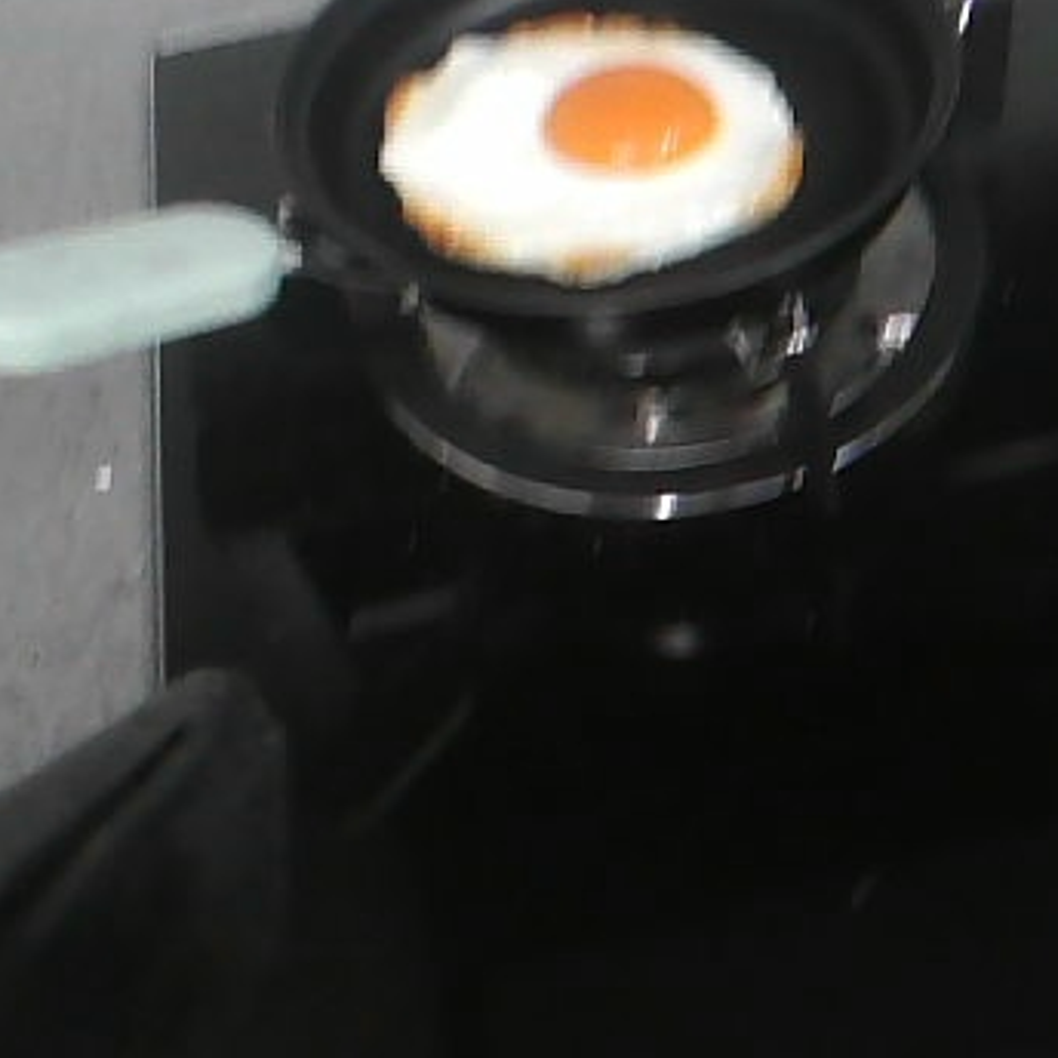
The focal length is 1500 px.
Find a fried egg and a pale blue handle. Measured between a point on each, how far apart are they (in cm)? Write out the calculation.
Fried egg: pixel (573, 149), depth ≈ 36.2 cm
Pale blue handle: pixel (53, 302), depth ≈ 28.5 cm
Offset in the image plane ≈ 9.9 cm
Depth offset = 36.2 - 28.5 = 7.7 cm
Distance = sqrt(offset in the image plane^2 + depth offset^2) = sqrt(9.9^2 + 7.7^2) = 12.5 cm
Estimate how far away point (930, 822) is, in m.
0.326
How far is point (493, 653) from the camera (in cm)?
36.1
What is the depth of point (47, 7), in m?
0.553
